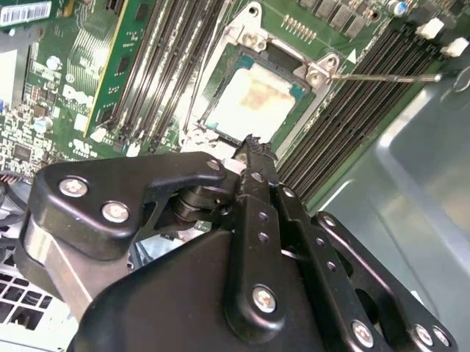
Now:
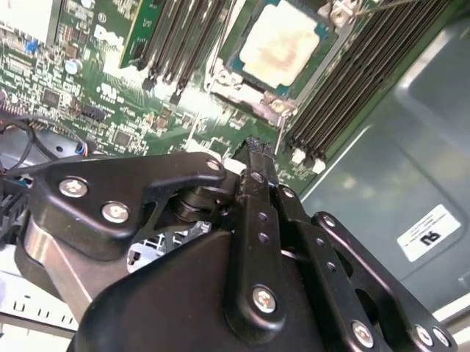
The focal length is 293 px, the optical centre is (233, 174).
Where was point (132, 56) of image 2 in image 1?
[99, 121]
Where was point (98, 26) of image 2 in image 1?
[66, 86]
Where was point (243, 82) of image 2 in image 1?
[218, 139]
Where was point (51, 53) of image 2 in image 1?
[20, 111]
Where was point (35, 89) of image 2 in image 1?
[5, 144]
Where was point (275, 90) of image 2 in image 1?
hidden
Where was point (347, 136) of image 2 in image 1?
[329, 187]
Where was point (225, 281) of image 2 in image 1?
on the gripper
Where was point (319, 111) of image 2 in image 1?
[299, 166]
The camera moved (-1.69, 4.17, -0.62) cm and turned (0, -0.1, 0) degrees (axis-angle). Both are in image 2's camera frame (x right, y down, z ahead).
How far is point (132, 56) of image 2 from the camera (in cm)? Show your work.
In image 1: (99, 121)
Lens distortion: small
Corrected for the turn = (99, 121) rotated by (0, 0.1, 0) degrees = (100, 121)
Parallax in y = 121 − 56 = 65 px
Pixels from centre = 121 − 174 = -53 px
Depth = (focal length × move down − pixels from centre × move ahead) / parallax = (293 × 4.17 − (-53) × (-0.62)) / 65 = (1221.81 − 32.86) / 65 = 1188.95 / 65 = 18.3 cm
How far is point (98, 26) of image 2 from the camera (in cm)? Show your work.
In image 1: (66, 86)
Lens distortion: small
Corrected for the turn = (66, 86) rotated by (0, 0.1, 0) degrees = (67, 86)
Parallax in y = 86 − 26 = 60 px
Pixels from centre = 86 − 174 = -88 px
Depth = (focal length × move down − pixels from centre × move ahead) / parallax = (293 × 4.17 − (-88) × (-0.62)) / 60 = (1221.81 − 54.56) / 60 = 1167.25 / 60 = 19.5 cm
